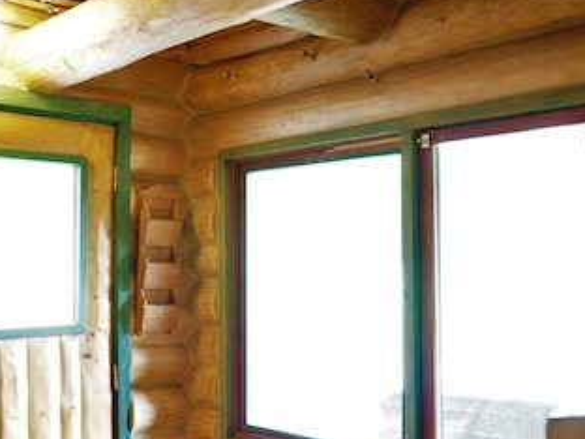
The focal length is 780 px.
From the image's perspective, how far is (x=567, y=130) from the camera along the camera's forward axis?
3.02 meters

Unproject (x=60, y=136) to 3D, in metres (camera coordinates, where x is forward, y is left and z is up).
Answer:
(3.70, 1.11, 0.40)

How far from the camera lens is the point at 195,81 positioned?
4.27 meters

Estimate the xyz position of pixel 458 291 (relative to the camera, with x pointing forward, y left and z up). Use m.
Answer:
(3.33, -0.69, -0.30)

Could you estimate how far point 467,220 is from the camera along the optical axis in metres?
3.31

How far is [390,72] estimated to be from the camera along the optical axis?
3464mm

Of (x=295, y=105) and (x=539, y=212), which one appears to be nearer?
(x=539, y=212)

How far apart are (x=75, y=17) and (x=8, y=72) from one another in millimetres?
552

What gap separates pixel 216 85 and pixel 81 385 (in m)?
1.70

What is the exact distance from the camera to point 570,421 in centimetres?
121

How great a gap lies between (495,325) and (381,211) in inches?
28.7

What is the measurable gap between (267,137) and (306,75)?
1.24ft

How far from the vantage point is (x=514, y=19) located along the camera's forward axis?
10.0ft

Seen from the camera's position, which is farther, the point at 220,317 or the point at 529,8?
the point at 220,317

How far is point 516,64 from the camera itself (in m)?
3.07

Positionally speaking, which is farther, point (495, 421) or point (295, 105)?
point (295, 105)

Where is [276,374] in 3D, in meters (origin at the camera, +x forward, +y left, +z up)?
(4.00, 0.08, -0.79)

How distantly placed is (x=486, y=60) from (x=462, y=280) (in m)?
0.89

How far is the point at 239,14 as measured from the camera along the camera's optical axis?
8.77 ft

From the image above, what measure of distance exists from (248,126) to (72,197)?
963mm

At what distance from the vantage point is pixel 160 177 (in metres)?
4.20
